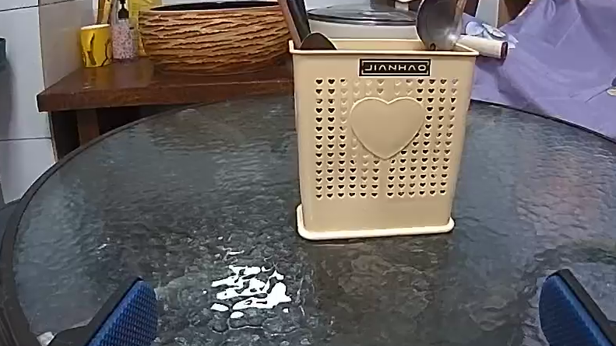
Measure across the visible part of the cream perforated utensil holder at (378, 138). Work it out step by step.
Actual size ≈ 13.0 cm
Edges: (298, 140), (463, 134)
Size in the image = √((463 − 298)² + (140 − 134)²) = 165 px
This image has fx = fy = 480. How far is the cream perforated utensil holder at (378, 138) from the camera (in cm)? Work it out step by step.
Depth = focal length × actual size ÷ size in the image = 480 × 13.0 ÷ 165 = 37.8 cm
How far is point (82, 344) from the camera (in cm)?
7.9
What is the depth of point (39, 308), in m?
0.271
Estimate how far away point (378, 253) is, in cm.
37.4
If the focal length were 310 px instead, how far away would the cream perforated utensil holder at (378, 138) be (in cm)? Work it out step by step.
Depth = focal length × actual size ÷ size in the image = 310 × 13.0 ÷ 165 = 24.4 cm
